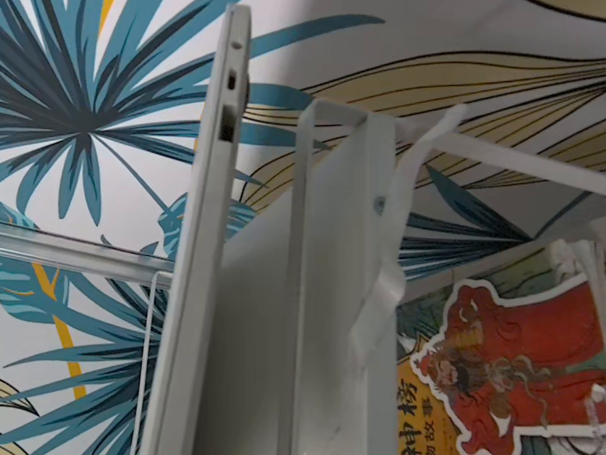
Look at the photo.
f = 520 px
Q1. How much distance separates the camera from the spot at pixel (x=418, y=406) (m)? Answer in a sentence.
A1. The camera sees the spot at pixel (x=418, y=406) at a depth of 0.380 m.

Q2. Report the depth value at the spot at pixel (x=106, y=159). Answer in m. Answer in a sentence.
A2. The photo places the spot at pixel (x=106, y=159) at a depth of 0.446 m.

Q3. Tell me how far into the scene the spot at pixel (x=379, y=45) sits, measured from the camera. Answer in m. Answer in a sentence.
A3. Along the camera's viewing axis, the spot at pixel (x=379, y=45) is 0.317 m out.

Q4. I'm trying to figure out if the spot at pixel (x=381, y=239) or the spot at pixel (x=486, y=313) is closer to the camera. Which? Answer in a sentence.
A4. Looking at the spot at pixel (x=381, y=239) and the spot at pixel (x=486, y=313), what sits nearer the lens is the spot at pixel (x=381, y=239).

Q5. How far from the spot at pixel (x=106, y=159) is the spot at pixel (x=102, y=453) (m)? Answer in a sentence.
A5. Going straight from the spot at pixel (x=102, y=453) to the spot at pixel (x=106, y=159) covers 0.376 m.

Q6. how far away is the spot at pixel (x=418, y=406) from the spot at pixel (x=486, y=313)
Answer in m. Answer in a sentence.
A6. A straight line from the spot at pixel (x=486, y=313) to the spot at pixel (x=418, y=406) would be 0.081 m long.

